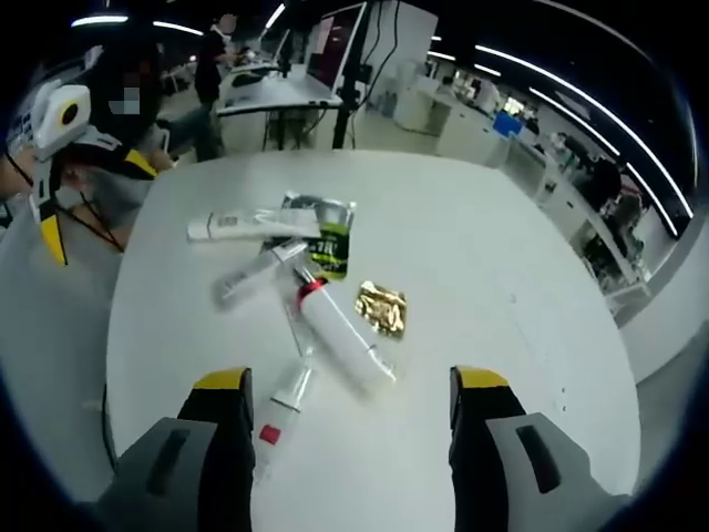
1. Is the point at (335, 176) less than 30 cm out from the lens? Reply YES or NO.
NO.
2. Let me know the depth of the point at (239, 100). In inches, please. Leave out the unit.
15
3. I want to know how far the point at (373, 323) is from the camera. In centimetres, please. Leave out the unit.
26
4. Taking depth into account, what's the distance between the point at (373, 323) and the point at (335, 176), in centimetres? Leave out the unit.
31
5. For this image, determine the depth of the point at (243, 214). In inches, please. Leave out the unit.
11
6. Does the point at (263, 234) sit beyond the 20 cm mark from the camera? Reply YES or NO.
YES.
